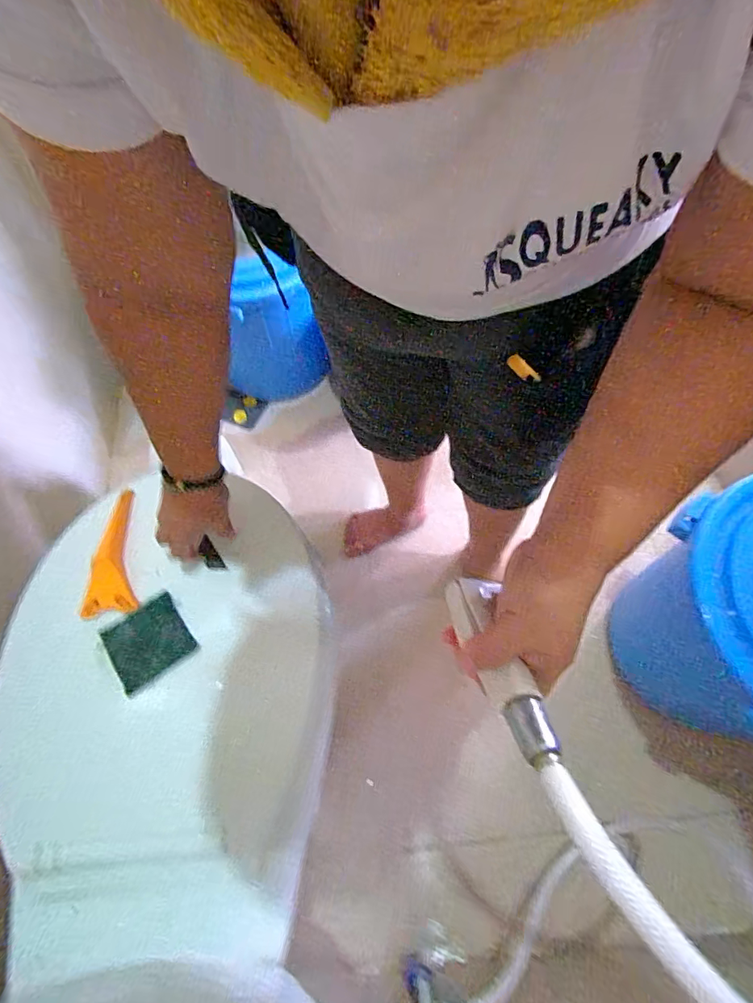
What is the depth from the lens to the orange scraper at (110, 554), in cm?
52.6
